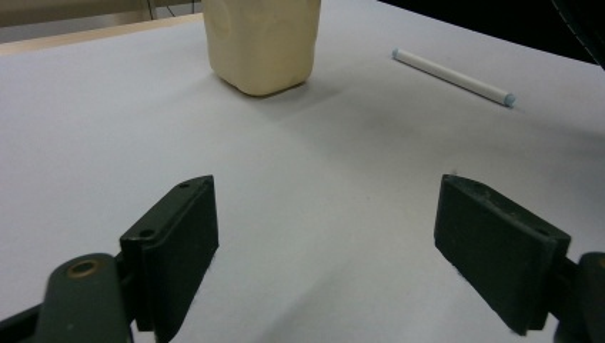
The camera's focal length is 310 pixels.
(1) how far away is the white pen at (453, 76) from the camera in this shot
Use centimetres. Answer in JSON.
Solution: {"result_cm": 34.5}
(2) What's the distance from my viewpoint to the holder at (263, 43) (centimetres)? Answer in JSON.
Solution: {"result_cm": 24.4}
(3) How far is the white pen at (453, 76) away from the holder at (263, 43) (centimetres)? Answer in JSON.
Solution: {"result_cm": 22.4}
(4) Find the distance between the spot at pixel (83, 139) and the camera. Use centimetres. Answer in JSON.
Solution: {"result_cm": 22.3}
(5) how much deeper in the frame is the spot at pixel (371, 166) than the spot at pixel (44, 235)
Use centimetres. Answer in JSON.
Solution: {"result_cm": 6.6}
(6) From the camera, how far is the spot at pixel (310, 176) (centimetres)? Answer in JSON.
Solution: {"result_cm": 21.5}
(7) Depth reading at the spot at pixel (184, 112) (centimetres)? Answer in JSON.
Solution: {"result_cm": 26.1}
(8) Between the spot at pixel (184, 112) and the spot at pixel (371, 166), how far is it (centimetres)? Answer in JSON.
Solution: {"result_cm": 16.1}
